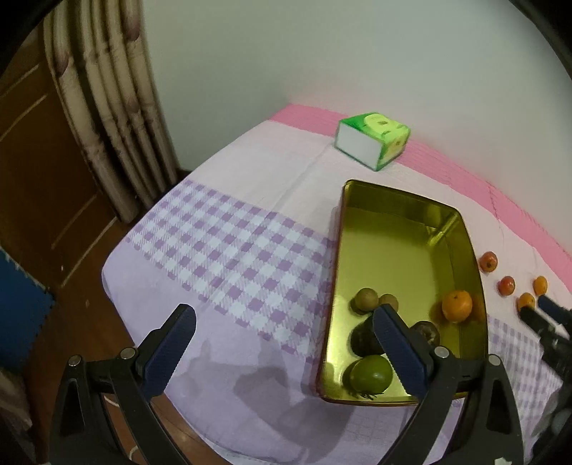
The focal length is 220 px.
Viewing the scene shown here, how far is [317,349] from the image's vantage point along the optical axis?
0.185m

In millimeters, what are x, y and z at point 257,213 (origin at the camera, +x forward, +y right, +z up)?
(279, -35, 38)

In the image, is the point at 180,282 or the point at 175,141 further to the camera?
the point at 175,141

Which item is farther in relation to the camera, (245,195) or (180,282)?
(245,195)

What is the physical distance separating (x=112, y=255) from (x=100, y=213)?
3.163 feet

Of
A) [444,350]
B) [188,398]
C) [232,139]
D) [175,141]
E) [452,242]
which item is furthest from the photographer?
[175,141]

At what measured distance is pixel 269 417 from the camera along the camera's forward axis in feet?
0.484

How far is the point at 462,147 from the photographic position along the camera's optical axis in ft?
1.206

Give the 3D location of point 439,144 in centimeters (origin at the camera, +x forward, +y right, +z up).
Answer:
(40.2, 37.9, 24.2)

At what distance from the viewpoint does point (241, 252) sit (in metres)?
0.245

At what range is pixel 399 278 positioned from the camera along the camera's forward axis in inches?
8.94

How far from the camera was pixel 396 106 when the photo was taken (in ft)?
1.315

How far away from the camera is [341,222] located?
211 mm

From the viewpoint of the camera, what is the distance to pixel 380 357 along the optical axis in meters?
0.156

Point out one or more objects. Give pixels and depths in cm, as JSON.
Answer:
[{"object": "pink strip", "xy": [447, 161], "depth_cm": 39.7}, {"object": "purple checked sheet", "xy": [228, 246], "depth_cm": 25.0}, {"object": "gold metal tin", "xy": [411, 243], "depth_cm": 25.5}, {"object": "green fruit", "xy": [371, 374], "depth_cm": 14.3}, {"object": "green tissue box", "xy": [372, 141], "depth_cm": 31.3}]

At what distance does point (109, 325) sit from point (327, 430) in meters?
0.950

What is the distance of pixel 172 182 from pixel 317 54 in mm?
940

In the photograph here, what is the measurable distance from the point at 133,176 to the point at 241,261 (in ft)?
2.952
